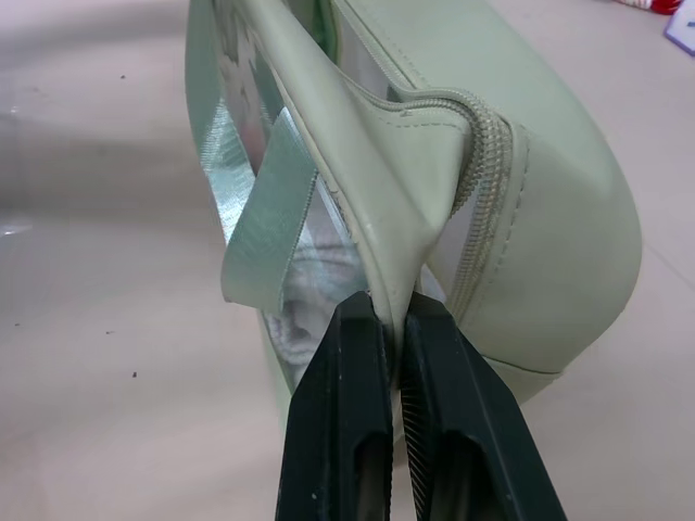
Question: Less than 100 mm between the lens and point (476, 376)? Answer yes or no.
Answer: yes

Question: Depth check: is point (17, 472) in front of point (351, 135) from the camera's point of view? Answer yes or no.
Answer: no

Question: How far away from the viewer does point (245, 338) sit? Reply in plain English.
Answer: Maybe 218 mm.

